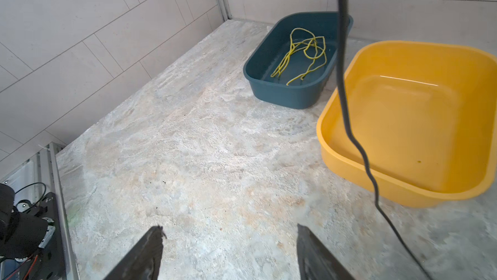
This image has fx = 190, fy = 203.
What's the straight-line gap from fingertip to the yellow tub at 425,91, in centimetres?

About 41.3 cm

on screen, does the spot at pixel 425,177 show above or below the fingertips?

Above

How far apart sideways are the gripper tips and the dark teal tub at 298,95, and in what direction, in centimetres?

12.9 cm to the right

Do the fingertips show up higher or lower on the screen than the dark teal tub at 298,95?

Lower

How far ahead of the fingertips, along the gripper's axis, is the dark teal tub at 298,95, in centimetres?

About 26.2 cm

